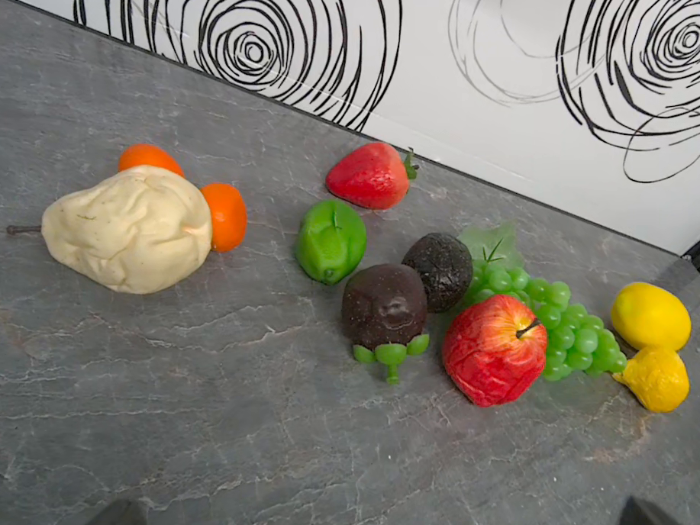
Input: Tell me the distance from the viewpoint to the point at [72, 323]. Use cm.
Output: 29.1cm
Input: Tell me the distance from the viewpoint to the point at [583, 481]. Use cm.
Output: 38.4cm
Input: Tell me the distance from the viewpoint to the point at [311, 239]. Use cm.
Output: 36.9cm
Input: Tell me the distance from the viewpoint to the point at [676, 271]. Use cm.
Output: 72.9cm
Input: Tell me the distance from the viewpoint to the point at [511, 420]. Use cm.
Output: 39.3cm
